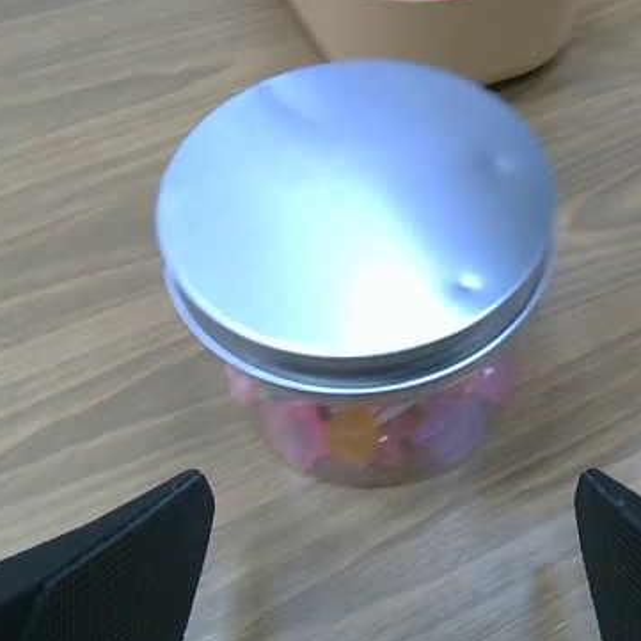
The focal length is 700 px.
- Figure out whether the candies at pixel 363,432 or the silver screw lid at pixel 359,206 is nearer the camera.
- the silver screw lid
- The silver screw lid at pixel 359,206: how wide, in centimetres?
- 7.9 cm
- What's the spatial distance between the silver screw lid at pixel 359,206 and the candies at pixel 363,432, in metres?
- 0.052 m
